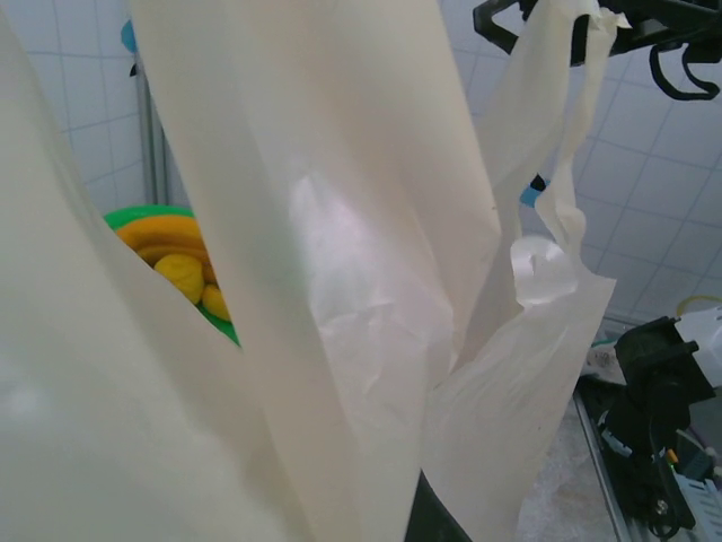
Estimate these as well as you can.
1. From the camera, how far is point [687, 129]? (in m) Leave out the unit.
0.636
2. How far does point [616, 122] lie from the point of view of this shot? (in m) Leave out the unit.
0.649
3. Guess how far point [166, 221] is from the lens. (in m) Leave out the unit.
0.575
